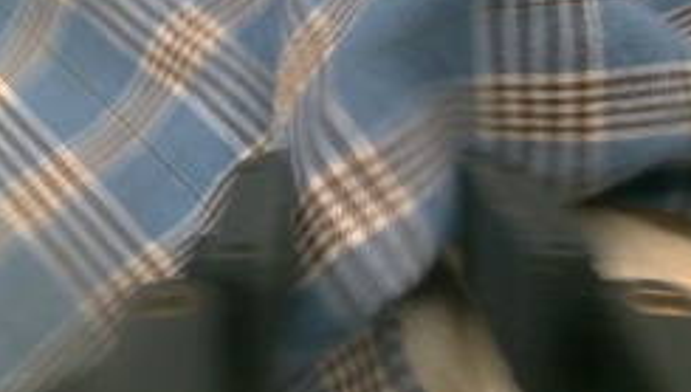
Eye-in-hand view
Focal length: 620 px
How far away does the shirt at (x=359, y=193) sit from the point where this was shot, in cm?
8.8 cm
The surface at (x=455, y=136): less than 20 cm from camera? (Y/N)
Y
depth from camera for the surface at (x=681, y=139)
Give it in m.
0.098 m
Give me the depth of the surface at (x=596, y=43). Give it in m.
0.092 m
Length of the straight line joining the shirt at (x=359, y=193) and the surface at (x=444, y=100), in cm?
2.0 cm
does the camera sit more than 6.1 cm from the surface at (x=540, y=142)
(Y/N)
Y
